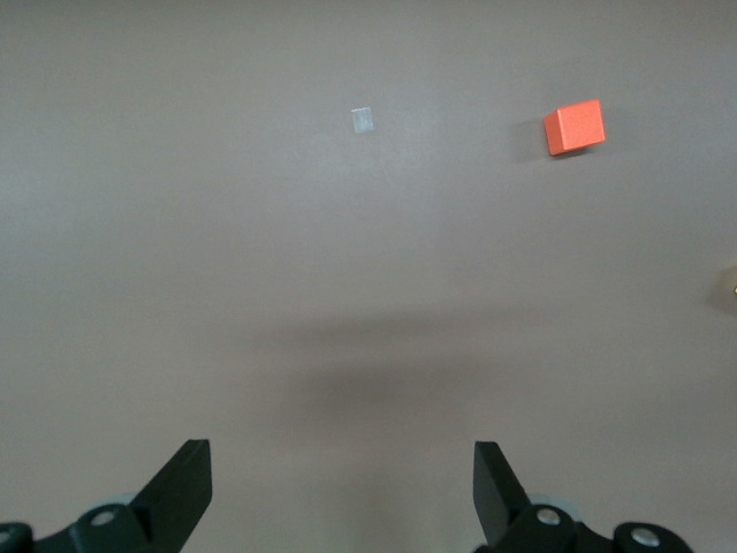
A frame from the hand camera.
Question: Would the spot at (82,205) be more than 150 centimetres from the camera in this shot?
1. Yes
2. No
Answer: 2

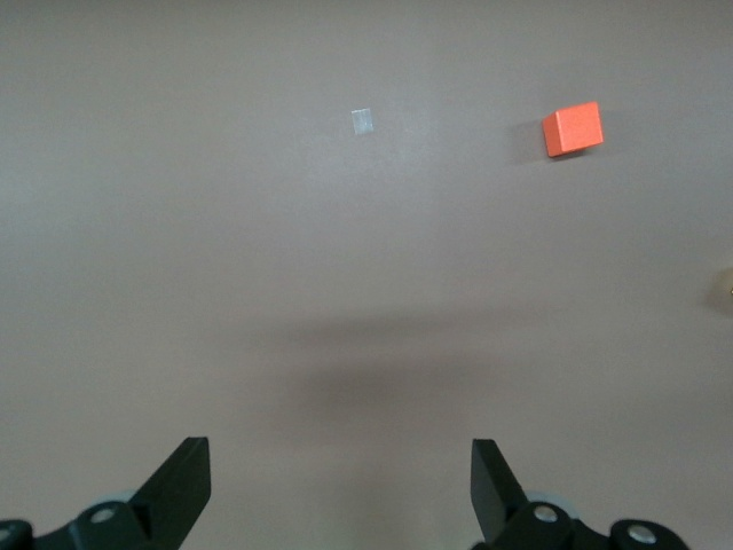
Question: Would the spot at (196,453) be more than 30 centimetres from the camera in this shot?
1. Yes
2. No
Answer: 2

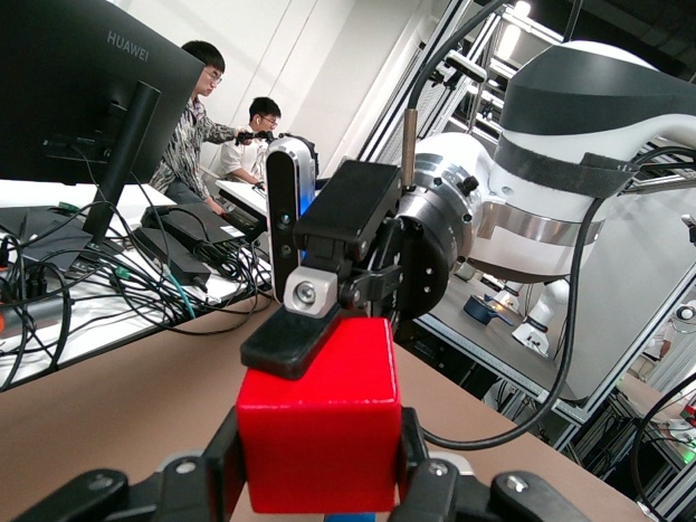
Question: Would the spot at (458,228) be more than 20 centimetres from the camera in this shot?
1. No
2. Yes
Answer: 2

